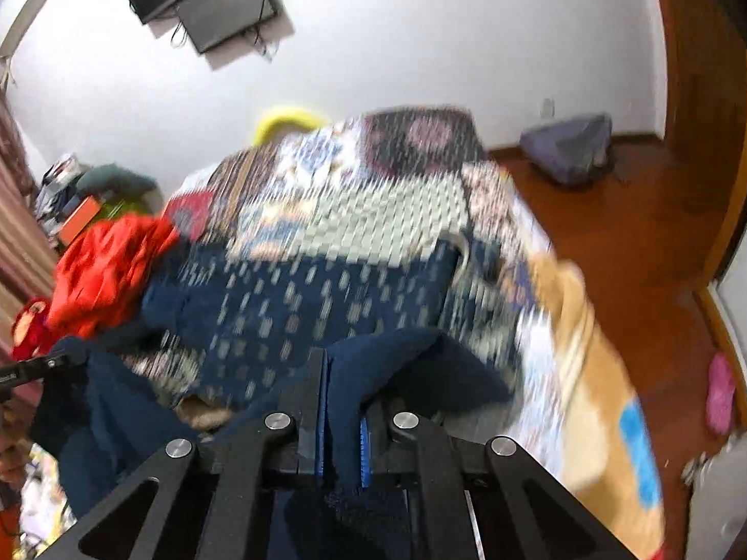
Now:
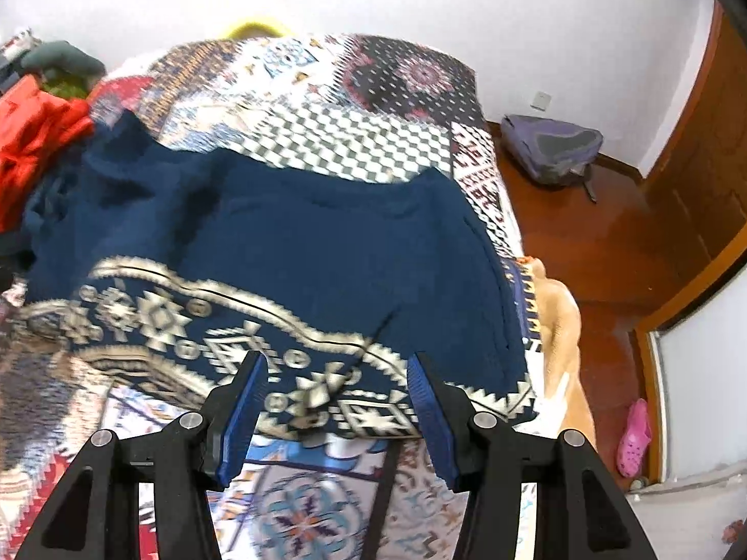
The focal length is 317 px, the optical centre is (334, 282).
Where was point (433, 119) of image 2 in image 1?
[445, 169]
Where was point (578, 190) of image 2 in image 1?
[608, 179]
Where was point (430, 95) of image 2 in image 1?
[437, 150]
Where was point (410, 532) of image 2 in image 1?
hidden
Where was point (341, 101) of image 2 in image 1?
[370, 177]
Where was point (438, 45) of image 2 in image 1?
[442, 91]
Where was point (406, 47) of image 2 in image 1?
[408, 115]
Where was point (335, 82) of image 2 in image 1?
[361, 163]
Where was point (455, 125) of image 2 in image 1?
[463, 168]
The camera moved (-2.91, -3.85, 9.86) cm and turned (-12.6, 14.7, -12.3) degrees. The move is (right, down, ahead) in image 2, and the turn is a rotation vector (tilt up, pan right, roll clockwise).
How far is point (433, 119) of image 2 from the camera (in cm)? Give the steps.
Match in image 1: (445, 169)
Lens distortion: too large to triangulate
Depth by eye ≈ 41.2 cm
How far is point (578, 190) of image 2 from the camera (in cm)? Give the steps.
Match in image 1: (608, 179)
Lens distortion: too large to triangulate
Depth by eye ≈ 105.0 cm
